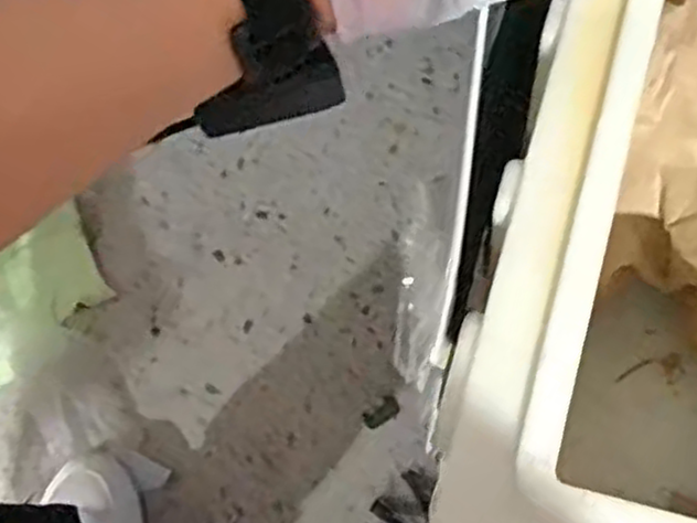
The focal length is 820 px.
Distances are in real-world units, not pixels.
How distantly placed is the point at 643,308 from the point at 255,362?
53.4 cm

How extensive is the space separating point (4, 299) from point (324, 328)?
0.346m

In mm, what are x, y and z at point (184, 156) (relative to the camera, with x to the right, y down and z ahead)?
(-187, -123, 1025)

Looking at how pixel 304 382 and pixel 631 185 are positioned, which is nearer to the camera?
pixel 631 185

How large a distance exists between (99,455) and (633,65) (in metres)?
0.756

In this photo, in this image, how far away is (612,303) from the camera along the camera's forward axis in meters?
0.532

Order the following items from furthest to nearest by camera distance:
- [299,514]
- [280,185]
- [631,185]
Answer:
[280,185]
[299,514]
[631,185]

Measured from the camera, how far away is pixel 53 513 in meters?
0.735

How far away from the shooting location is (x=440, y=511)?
0.983 ft

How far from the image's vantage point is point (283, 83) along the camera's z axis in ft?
1.292

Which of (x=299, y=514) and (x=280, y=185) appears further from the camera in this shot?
(x=280, y=185)

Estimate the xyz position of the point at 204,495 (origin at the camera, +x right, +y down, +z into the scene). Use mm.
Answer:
(-149, 253, 902)

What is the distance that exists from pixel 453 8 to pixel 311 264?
64.6cm

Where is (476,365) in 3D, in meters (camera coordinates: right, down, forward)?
(0.051, 0.041, 0.314)

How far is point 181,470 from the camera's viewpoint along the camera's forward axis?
0.917 metres

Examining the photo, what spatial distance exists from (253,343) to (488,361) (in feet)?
2.204

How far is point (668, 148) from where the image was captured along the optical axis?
0.448 metres

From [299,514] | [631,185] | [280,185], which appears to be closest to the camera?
[631,185]

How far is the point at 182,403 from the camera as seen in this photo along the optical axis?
0.954 meters

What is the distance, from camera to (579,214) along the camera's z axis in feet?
1.053

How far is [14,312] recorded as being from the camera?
0.966 metres

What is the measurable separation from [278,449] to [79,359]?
24.3 cm
